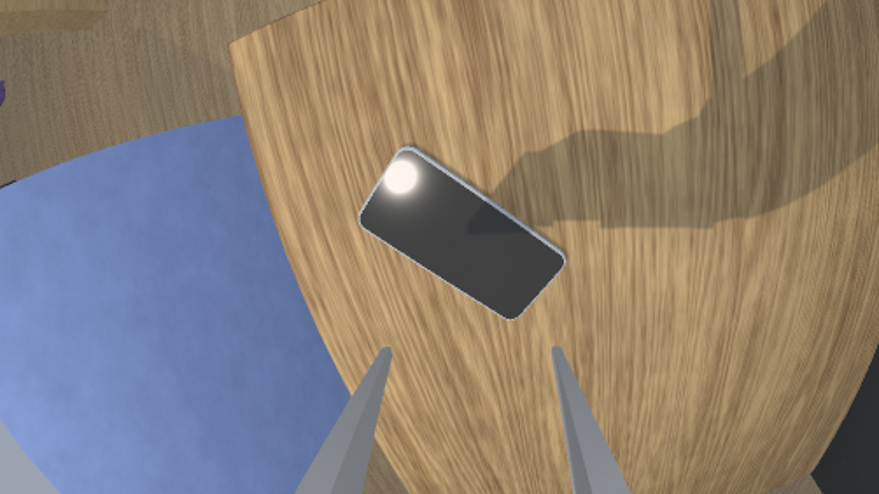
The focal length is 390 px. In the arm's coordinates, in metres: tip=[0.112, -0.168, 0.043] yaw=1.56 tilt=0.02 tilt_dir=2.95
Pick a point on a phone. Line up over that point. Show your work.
Phone: at (459, 233)
Where the gripper would land: (476, 252)
Gap right in the image ≈ -0.012 m
Gap up in the image ≈ 0.015 m
Image right, in the arm's axes = (cos(yaw), sin(yaw)) = (cos(1.56), sin(1.56)) = (0.011, 1.000)
Image up, in the arm's axes = (-sin(yaw), cos(yaw)) = (-1.000, 0.011)
Move = gap right × image right + gap up × image up = -0.012 × (0.011, 1.000) + 0.015 × (-1.000, 0.011) = (-0.015, -0.012) m
New position = tip + move = (0.112, -0.168) + (-0.015, -0.012) = (0.097, -0.180) m
Distance to move = √((-0.015)² + (-0.012)²) = 0.019 m
Lined up before the move (within 0.02 m)? 0.019 < 0.02, so yes
